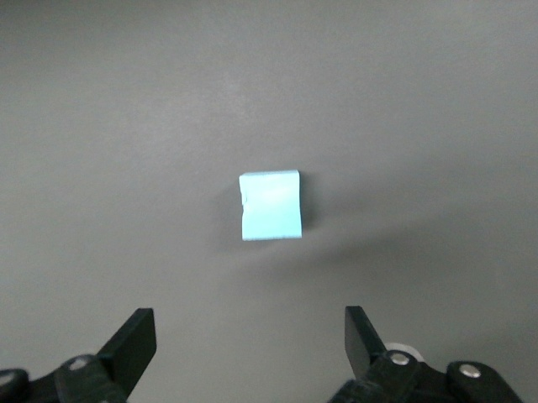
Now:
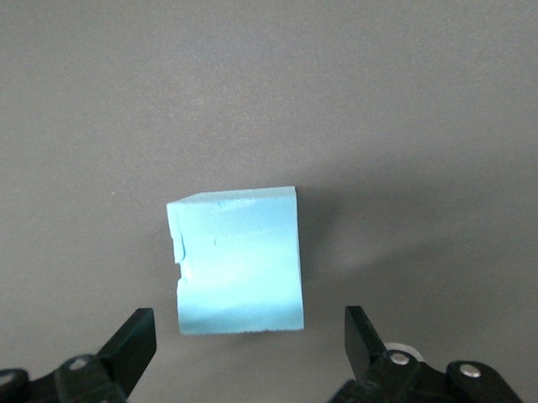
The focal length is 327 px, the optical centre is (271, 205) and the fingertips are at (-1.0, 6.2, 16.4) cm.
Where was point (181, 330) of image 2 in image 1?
[244, 238]
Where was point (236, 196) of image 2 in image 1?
[270, 173]
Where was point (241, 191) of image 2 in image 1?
[271, 172]
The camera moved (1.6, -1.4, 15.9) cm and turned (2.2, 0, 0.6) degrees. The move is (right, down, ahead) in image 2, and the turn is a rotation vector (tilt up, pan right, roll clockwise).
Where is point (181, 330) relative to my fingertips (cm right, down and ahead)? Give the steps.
In image 1: (244, 238)
Lens distortion: small
With the camera's turn undone = (244, 238) rotated by (-2.2, 0, -0.6) degrees = (244, 251)
Disparity in y = 251 − 330 = -79 px
Pixels from centre = 251 − 205 = 46 px
Depth = (focal length × move down − pixels from centre × move ahead) ÷ disparity = (327 × (-1.4) − 46 × 15.9) ÷ (-79) = (-457.8 − 731.4) ÷ (-79) = -1189.2 ÷ (-79) = 15.1 cm
Right of the camera = (x − centre x) × depth ÷ focal length = (181 − 271) × 15.1 ÷ 327 = -4.2 cm
Down from the camera = (y − centre y) × depth ÷ focal length = (330 − 205) × 15.1 ÷ 327 = 5.8 cm
From the fingertips = (right, down, depth) − fingertips = (-4.2, 5.8, 15.1) − (-1.0, 6.2, 16.4) = (-3.2, -0.4, -1.3) cm
Would closing now pinch that exact spot? maybe
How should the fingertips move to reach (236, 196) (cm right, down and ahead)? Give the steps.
In image 1: (270, 173)
Lens distortion: small
With the camera's turn undone = (270, 173) rotated by (-2.2, 0, -0.6) degrees = (270, 186)
Disparity in x = 270 − 236 = 34 px
Pixels from centre = 270 − 271 = -1 px
Depth = (focal length × move right − pixels from centre × move ahead) ÷ disparity = (327 × 1.6 − (-1) × 15.9) ÷ 34 = (523.2 − (-15.9)) ÷ 34 = 539.1 ÷ 34 = 15.9 cm
Right of the camera = (x − centre x) × depth ÷ focal length = (236 − 271) × 15.9 ÷ 327 = -1.7 cm
Down from the camera = (y − centre y) × depth ÷ focal length = (196 − 205) × 15.9 ÷ 327 = -0.4 cm
From the fingertips = (right, down, depth) − fingertips = (-1.7, -0.4, 15.9) − (-1.0, 6.2, 16.4) = (-0.7, -6.6, -0.5) cm
Would closing now pinch that exact spot? no
